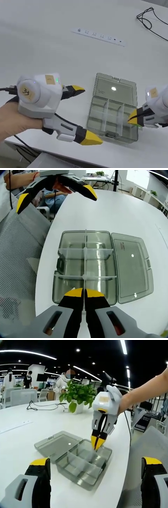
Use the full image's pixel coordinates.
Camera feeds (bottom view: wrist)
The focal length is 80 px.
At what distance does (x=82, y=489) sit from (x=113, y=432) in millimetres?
421

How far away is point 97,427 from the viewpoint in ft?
0.865

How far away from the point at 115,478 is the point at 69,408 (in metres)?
0.607

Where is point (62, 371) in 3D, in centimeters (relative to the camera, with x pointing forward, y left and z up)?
(480.6, 168.5, 368.3)

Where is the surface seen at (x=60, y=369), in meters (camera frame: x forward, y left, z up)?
(4.643, 1.809, 3.764)

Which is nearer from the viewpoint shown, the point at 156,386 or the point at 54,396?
the point at 156,386

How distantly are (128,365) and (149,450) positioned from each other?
14.723ft

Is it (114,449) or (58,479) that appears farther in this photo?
(114,449)

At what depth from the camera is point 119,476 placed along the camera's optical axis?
8.01 inches

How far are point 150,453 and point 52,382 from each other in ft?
19.287

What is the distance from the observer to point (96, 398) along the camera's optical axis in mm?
208

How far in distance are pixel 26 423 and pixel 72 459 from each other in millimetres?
406

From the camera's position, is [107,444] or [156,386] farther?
[107,444]

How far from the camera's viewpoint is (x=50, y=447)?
0.266m

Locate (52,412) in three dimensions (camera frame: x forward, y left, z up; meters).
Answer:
(0.678, 0.280, 0.095)

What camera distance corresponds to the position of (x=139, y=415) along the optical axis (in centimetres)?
126.2

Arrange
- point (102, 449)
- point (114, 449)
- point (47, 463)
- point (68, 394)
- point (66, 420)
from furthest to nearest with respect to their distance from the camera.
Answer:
point (68, 394) > point (66, 420) > point (114, 449) > point (102, 449) > point (47, 463)

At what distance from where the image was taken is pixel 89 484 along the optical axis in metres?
0.144

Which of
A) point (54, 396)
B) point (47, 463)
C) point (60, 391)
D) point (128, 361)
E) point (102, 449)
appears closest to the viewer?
point (47, 463)

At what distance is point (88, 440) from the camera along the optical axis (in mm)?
311

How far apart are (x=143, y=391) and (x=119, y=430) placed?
37.8cm

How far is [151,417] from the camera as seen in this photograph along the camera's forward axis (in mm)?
2126

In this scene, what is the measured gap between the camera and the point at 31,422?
1.500 ft
